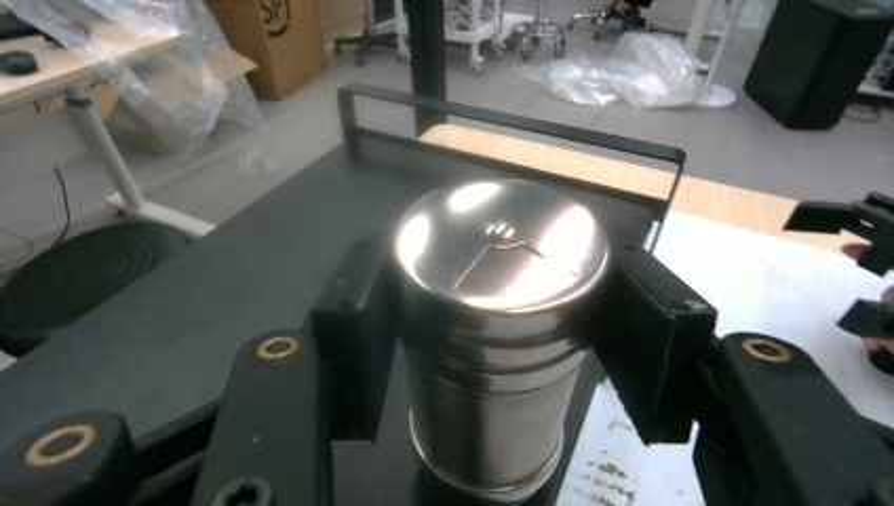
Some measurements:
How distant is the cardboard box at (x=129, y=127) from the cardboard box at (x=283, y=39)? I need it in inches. 31.2 inches
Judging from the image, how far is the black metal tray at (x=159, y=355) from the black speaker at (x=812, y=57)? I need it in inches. 98.9 inches
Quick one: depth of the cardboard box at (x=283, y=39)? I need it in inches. 85.8 inches
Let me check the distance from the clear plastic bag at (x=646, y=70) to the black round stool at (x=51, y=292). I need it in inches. 96.9 inches
